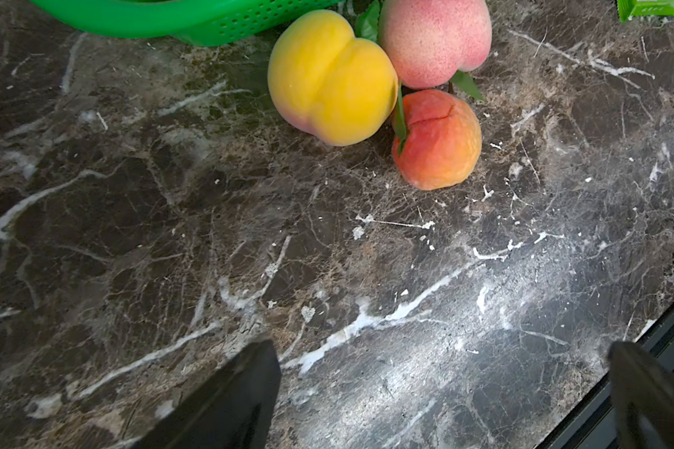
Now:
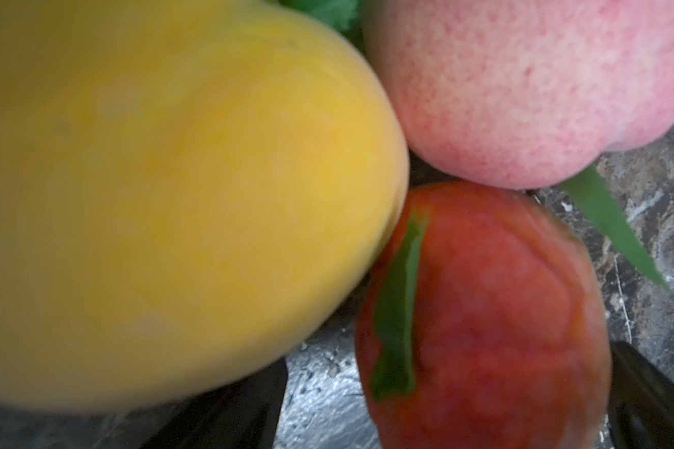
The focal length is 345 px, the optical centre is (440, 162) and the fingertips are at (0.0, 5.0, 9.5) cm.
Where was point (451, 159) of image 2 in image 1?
[411, 76]
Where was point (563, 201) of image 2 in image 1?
[485, 113]
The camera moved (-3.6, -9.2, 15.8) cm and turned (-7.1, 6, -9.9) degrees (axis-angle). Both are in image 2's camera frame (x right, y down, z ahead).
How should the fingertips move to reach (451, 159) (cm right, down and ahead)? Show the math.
Match in image 1: (411, 76)
Lens distortion: small, but non-square pixels can throw off triangulation
Estimated depth: about 7.5 cm
Right of the camera = (x - centre x) * depth / focal length = (451 - 440) * 7.5 / 345 = 0.2 cm
Down from the camera = (y - centre y) * depth / focal length = (159 - 162) * 7.5 / 345 = -0.1 cm
From the fingertips = (right, down, depth) - fingertips = (0.2, -0.1, 7.5) - (0.0, 5.0, 9.5) = (0.2, -5.1, -2.0) cm
Would closing now pinch that exact spot? no
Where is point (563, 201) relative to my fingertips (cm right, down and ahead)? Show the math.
Match in image 1: (485, 113)
Lens distortion: small
Without the rotation = (485, 113) rotated by (7.1, -6, 9.9) degrees = (461, 75)
Parallax in y = 75 - 201 = -126 px
Pixels from centre = 75 - 162 = -87 px
Depth = (focal length * move down - pixels from centre * move ahead) / parallax = (345 * (-9.2) - (-87) * 15.8) / (-126) = (-3174 - (-1374.6)) / (-126) = -1799.4 / (-126) = 14.3 cm
Right of the camera = (x - centre x) * depth / focal length = (563 - 440) * 14.3 / 345 = 5.1 cm
Down from the camera = (y - centre y) * depth / focal length = (201 - 162) * 14.3 / 345 = 1.6 cm
From the fingertips = (right, down, depth) - fingertips = (5.1, 1.6, 14.3) - (0.0, 5.0, 9.5) = (5.1, -3.4, 4.8) cm
Would closing now pinch that exact spot? no
